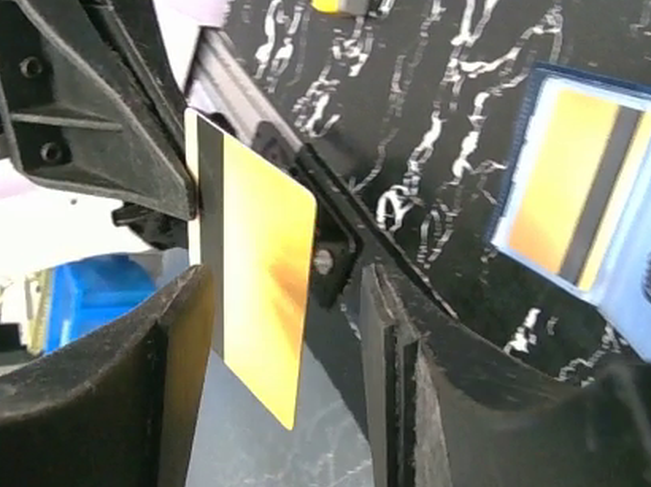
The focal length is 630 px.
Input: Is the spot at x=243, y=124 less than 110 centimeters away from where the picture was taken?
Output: yes
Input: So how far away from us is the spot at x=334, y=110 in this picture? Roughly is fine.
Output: 49 centimeters
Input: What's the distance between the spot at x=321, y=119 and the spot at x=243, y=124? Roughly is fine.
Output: 14 centimeters
